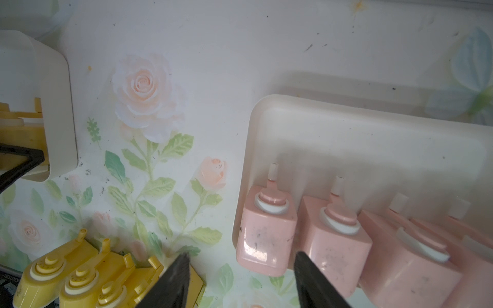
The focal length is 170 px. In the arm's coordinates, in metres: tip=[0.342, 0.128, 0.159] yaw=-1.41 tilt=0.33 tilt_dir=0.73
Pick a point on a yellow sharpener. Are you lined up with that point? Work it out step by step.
Yellow sharpener: pixel (45, 274)
Spot straight below the gripper: (257, 198)
Gap right in the picture ≈ -0.299 m
Gap up in the picture ≈ -0.126 m
Picture right, in the arm's axes = (cos(yaw), sin(yaw)) = (cos(-1.41), sin(-1.41)) = (0.160, -0.987)
Picture up, in the arm's axes = (-sin(yaw), cos(yaw)) = (0.987, 0.160)
Move = gap right × picture right + gap up × picture up = -0.299 × (0.160, -0.987) + (-0.126) × (0.987, 0.160) = (-0.172, 0.275) m
Target = tip + move = (0.342, 0.128) + (-0.172, 0.275) = (0.170, 0.403) m
Length of the move = √((-0.172)² + 0.275²) = 0.324 m
Lined up (within 0.02 m)? 0.324 ≥ 0.02, so no
